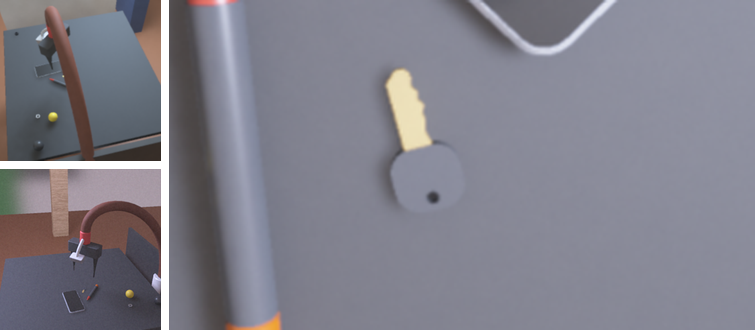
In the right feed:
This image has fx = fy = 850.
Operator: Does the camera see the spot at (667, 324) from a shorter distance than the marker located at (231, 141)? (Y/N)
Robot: N
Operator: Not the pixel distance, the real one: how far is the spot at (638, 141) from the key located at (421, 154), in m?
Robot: 0.06 m
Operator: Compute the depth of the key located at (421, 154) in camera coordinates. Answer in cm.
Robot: 24 cm
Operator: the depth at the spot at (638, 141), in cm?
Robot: 25 cm
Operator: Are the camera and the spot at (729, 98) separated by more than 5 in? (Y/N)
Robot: Y
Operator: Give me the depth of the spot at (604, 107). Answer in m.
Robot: 0.25 m
